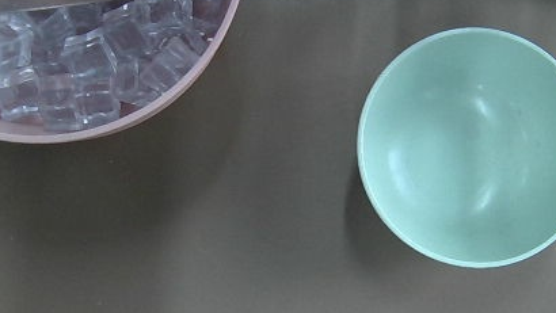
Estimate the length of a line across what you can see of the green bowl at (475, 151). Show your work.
Actual size ~ 13.4 cm
Edges: (476, 29), (476, 267)
Size in pixels = 267 - 29 = 238 px
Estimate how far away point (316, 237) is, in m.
0.395
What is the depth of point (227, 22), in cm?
30.1
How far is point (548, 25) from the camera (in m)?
0.413
